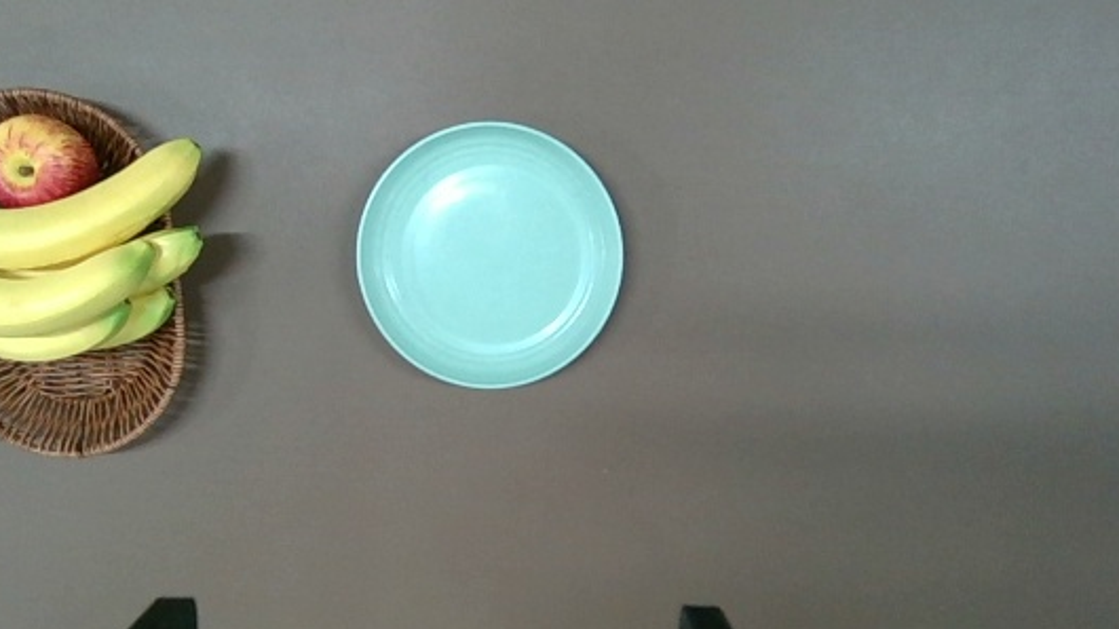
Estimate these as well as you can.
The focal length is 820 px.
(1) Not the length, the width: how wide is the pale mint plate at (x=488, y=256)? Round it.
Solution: 20 cm
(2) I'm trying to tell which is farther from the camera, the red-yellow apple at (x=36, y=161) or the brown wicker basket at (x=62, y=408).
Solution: the brown wicker basket
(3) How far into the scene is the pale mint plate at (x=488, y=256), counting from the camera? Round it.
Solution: 63 cm
